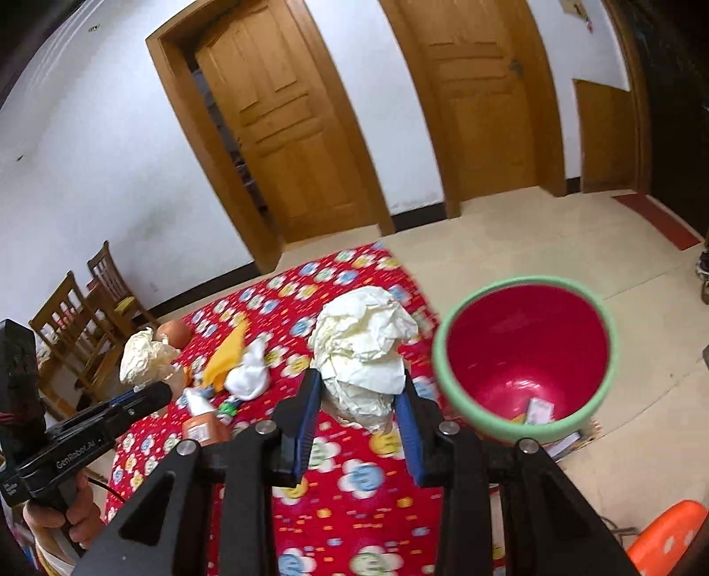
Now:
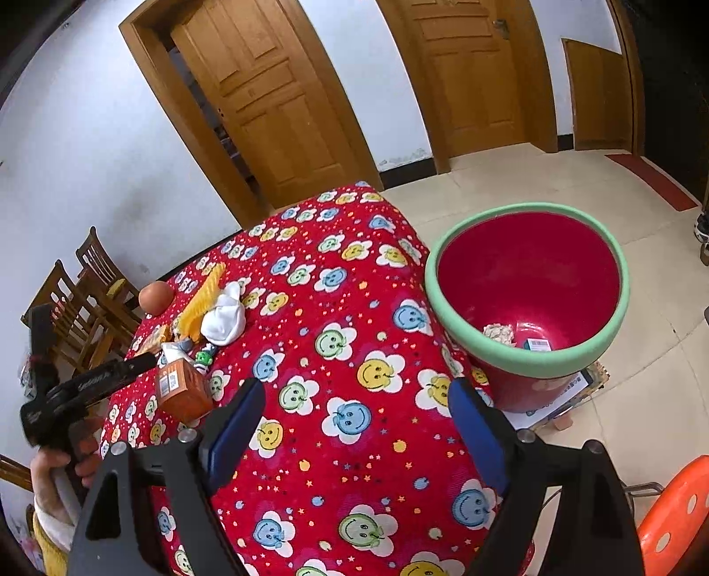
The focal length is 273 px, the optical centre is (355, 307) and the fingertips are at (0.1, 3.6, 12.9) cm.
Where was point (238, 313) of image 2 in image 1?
[263, 374]
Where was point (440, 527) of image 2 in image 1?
[434, 565]
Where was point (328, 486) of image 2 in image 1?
[344, 530]
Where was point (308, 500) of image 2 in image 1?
[326, 540]
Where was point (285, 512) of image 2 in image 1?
[304, 550]
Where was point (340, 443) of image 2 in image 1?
[355, 497]
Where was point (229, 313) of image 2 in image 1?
[255, 374]
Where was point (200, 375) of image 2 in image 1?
[225, 426]
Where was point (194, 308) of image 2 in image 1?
[221, 364]
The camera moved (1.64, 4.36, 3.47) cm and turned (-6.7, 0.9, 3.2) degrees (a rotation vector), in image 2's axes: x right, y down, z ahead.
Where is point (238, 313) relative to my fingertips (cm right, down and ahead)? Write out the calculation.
In image 1: (263, 374)
Lens distortion: too large to triangulate
Depth ~ 28.0 cm
Right of the camera ~ -12.8 cm
Down from the camera ~ 0.7 cm
From the fingertips = (right, down, depth) - fingertips = (-12.8, 0.7, 28.0) - (0.1, 3.6, 12.9) = (-12.9, -2.9, 15.1) cm
Between the fingers? no
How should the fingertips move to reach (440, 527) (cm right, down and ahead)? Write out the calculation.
In image 1: (434, 565)
Lens distortion: too large to triangulate
Depth ~ 11.8 cm
Right of the camera ~ 5.1 cm
Down from the camera ~ 13.2 cm
From the fingertips = (right, down, depth) - fingertips = (5.1, 13.2, 11.8) - (0.1, 3.6, 12.9) = (5.0, 9.6, -1.1) cm
Between the fingers? no
